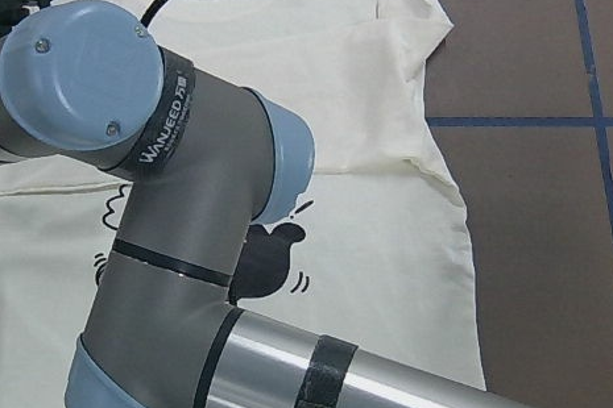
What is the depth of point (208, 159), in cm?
52.1
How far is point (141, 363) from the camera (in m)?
0.522
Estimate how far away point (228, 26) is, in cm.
93.7
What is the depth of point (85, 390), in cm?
53.2
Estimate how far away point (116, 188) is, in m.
0.864
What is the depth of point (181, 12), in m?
0.937
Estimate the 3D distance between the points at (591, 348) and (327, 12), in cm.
41.3
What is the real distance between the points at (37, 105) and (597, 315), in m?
0.586
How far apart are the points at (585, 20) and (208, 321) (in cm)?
62.6
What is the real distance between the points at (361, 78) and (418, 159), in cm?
10.1
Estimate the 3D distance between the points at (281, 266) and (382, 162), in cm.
14.0
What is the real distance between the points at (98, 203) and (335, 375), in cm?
41.3
